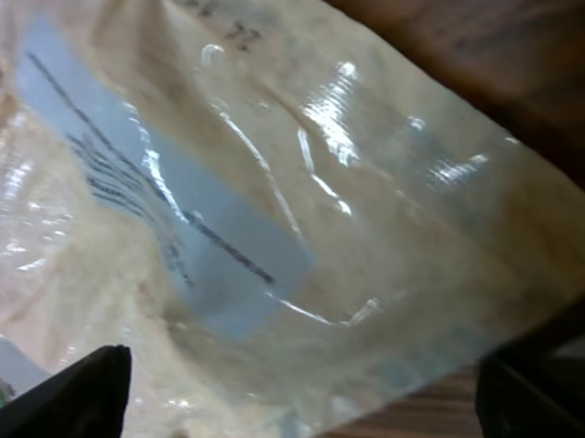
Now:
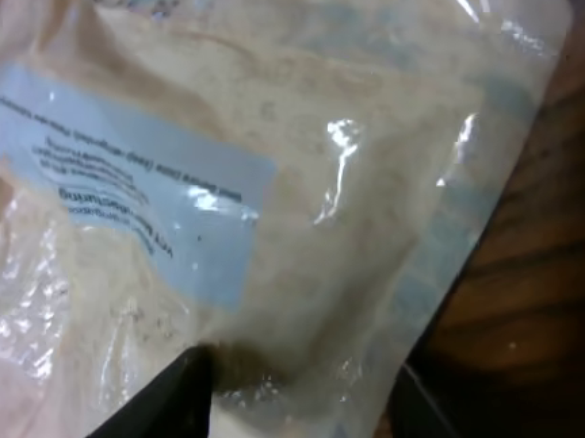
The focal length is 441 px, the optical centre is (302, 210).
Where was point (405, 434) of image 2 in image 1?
on the gripper
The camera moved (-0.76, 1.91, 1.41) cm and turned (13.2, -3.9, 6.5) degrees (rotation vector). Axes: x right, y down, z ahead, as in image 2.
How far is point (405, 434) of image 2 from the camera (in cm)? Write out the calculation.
Same point in image 1: it moves with the camera, so can't triangulate
Estimated depth ~ 8.3 cm
